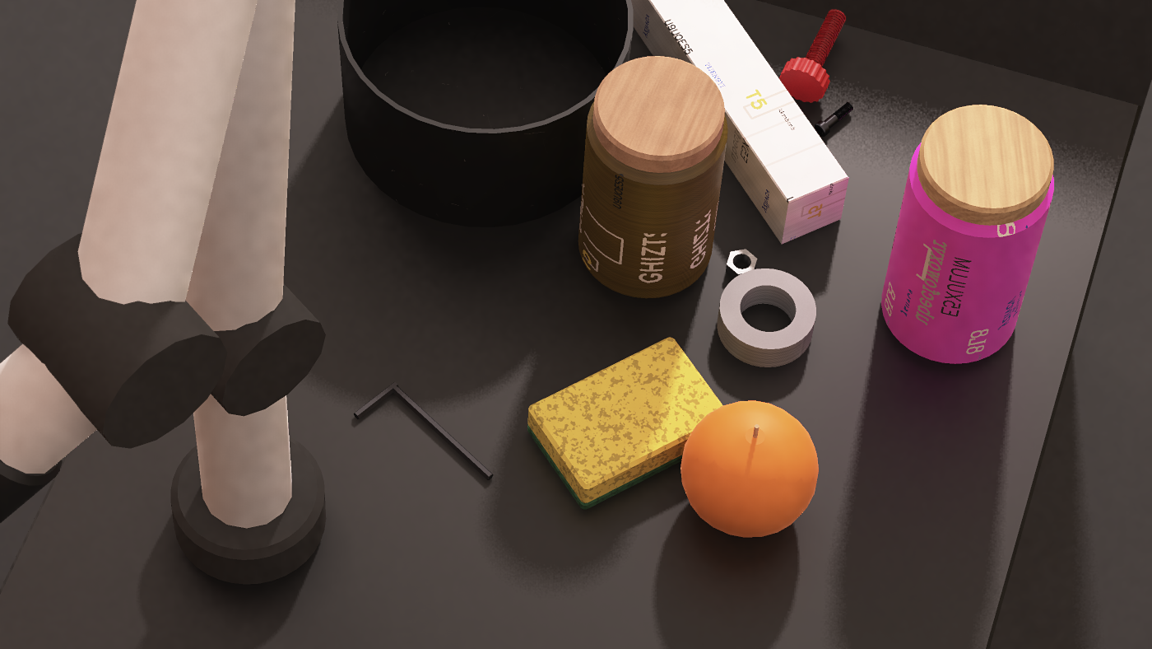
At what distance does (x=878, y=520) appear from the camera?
1753 millimetres

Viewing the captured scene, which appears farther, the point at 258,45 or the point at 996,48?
the point at 996,48

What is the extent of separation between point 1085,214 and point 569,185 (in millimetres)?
307

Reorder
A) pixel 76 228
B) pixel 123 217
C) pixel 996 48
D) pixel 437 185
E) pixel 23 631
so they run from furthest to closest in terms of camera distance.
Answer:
pixel 76 228
pixel 996 48
pixel 437 185
pixel 23 631
pixel 123 217

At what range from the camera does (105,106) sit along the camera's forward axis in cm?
286.5

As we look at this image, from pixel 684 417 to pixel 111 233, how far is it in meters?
0.53

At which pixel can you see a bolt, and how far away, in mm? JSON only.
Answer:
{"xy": [833, 119], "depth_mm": 1895}

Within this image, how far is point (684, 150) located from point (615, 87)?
0.183ft

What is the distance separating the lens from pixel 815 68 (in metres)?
1.89

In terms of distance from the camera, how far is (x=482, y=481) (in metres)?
1.76

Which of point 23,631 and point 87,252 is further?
point 23,631

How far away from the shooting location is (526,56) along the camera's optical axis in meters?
1.92

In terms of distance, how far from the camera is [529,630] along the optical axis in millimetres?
1706

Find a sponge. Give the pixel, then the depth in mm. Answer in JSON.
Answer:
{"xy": [622, 422], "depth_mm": 1752}

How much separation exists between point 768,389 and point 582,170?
0.17m

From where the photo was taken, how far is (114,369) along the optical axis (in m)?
1.29

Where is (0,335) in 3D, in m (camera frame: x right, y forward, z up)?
(-0.495, 2.726, -0.010)

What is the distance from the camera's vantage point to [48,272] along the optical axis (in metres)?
1.31

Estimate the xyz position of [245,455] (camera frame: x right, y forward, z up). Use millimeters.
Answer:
(-170, 1632, -68)
